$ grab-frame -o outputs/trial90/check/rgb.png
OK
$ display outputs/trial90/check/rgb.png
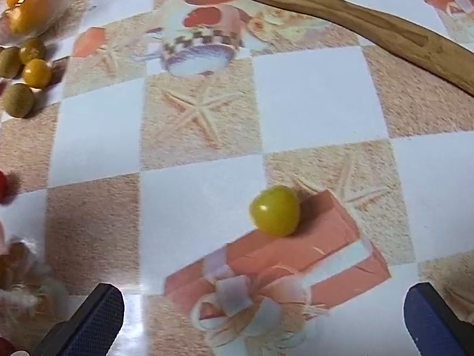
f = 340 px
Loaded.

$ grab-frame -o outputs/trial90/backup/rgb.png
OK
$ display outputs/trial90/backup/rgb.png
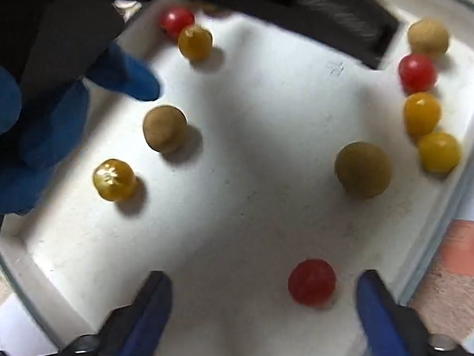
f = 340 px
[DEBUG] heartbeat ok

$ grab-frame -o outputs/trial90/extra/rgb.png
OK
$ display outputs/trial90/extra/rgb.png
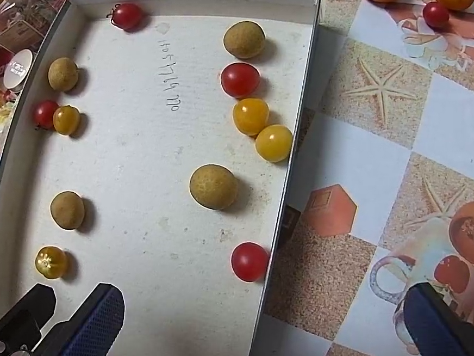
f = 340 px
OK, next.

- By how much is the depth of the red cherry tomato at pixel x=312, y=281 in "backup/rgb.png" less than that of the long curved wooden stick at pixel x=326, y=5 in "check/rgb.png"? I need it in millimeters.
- 41 mm
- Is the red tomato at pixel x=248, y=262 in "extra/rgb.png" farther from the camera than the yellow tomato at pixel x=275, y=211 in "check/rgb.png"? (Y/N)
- Y
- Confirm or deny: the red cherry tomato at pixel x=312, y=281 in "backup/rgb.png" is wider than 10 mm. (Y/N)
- Y
